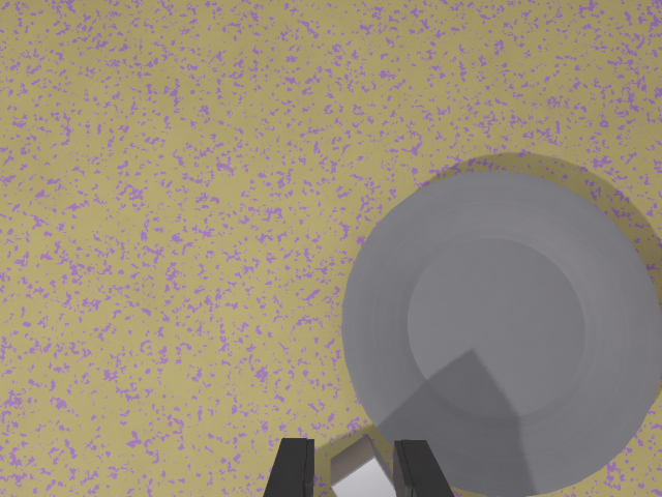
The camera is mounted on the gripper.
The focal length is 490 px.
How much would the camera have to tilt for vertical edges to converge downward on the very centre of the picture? ~9 degrees
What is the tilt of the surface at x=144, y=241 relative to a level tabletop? ~0 degrees
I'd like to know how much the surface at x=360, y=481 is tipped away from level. ~0 degrees
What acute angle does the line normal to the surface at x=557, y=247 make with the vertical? ~21 degrees
